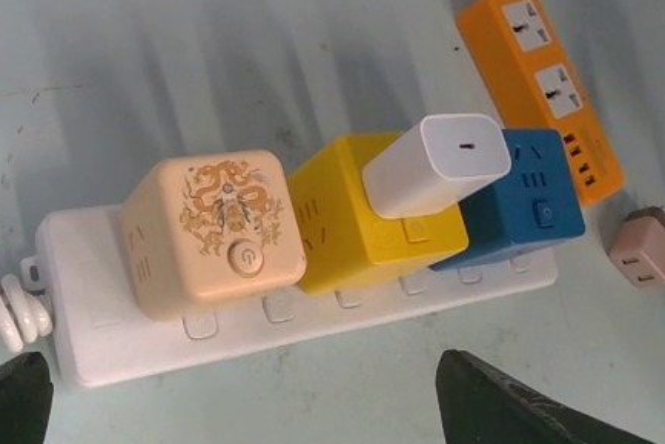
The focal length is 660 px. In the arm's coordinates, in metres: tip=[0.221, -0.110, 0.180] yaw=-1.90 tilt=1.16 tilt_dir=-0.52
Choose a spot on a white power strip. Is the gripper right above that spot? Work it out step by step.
White power strip: pixel (115, 347)
Spot straight below the gripper: (95, 404)
Gap right in the image ≈ 0.002 m
Gap up in the image ≈ 0.023 m
Image right, in the arm's axes = (cos(yaw), sin(yaw)) = (cos(-1.90), sin(-1.90)) = (-0.323, -0.946)
Image up, in the arm's axes = (-sin(yaw), cos(yaw)) = (0.946, -0.323)
Move = gap right · image right + gap up · image up = 0.002 · (-0.323, -0.946) + 0.023 · (0.946, -0.323) = (0.021, -0.009) m
Target = tip + move = (0.221, -0.110) + (0.021, -0.009) = (0.242, -0.119) m
Length of the move = √(0.021² + (-0.009)²) = 0.023 m
Lined up (within 0.02 m)? 0.023 ≥ 0.02, so no
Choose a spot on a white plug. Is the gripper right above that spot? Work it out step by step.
White plug: pixel (446, 159)
Spot straight below the gripper: (95, 404)
Gap right in the image ≈ 0.102 m
Gap up in the image ≈ 0.086 m
Image right, in the arm's axes = (cos(yaw), sin(yaw)) = (cos(-1.90), sin(-1.90)) = (-0.323, -0.946)
Image up, in the arm's axes = (-sin(yaw), cos(yaw)) = (0.946, -0.323)
Move = gap right · image right + gap up · image up = 0.102 · (-0.323, -0.946) + 0.086 · (0.946, -0.323) = (0.048, -0.124) m
Target = tip + move = (0.221, -0.110) + (0.048, -0.124) = (0.269, -0.234) m
Length of the move = √(0.048² + (-0.124)²) = 0.133 m
Lined up (within 0.02 m)? 0.133 ≥ 0.02, so no
